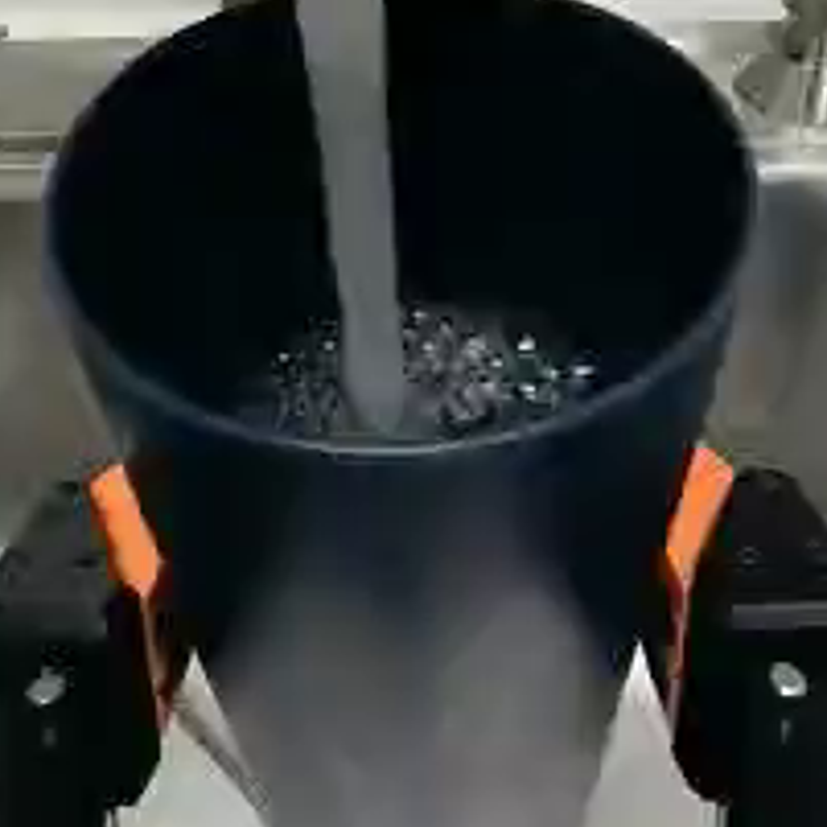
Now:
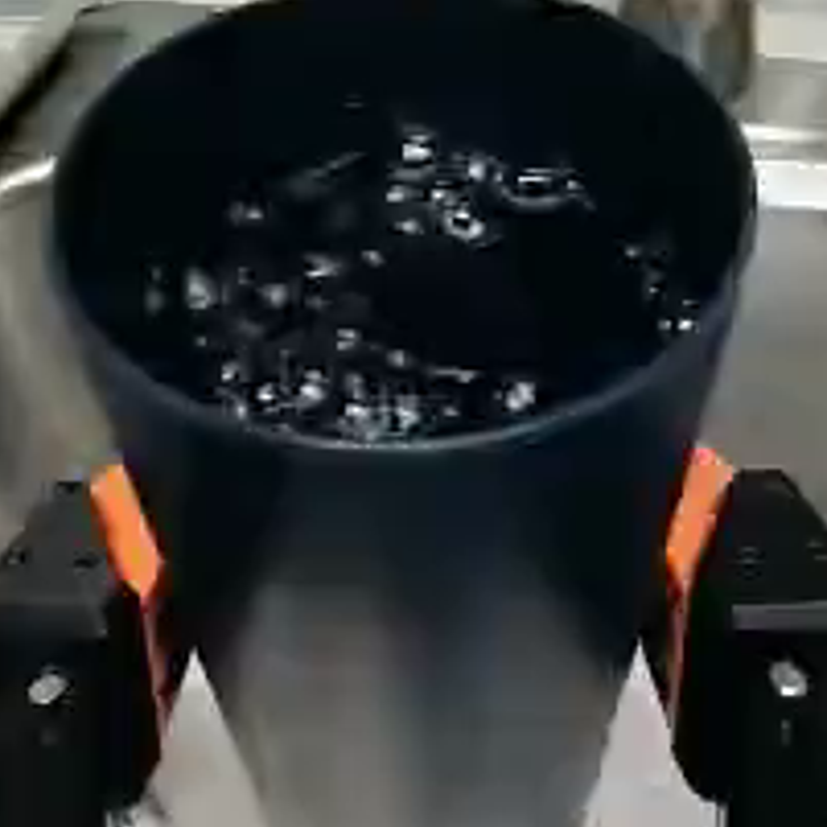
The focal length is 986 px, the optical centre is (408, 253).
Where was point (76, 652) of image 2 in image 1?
on the gripper
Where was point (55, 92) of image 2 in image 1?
out of view
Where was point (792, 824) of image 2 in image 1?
on the gripper
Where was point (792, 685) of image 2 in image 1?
on the gripper
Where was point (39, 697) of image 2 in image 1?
on the gripper
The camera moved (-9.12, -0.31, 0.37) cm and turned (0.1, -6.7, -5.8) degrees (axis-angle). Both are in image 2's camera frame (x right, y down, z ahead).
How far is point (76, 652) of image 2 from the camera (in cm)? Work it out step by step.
Match in image 1: it moves with the camera, so can't triangulate
Estimated depth ≈ 12.3 cm
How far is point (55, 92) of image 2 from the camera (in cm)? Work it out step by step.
Match in image 1: out of view, so can't triangulate
Estimated depth ≈ 41.1 cm
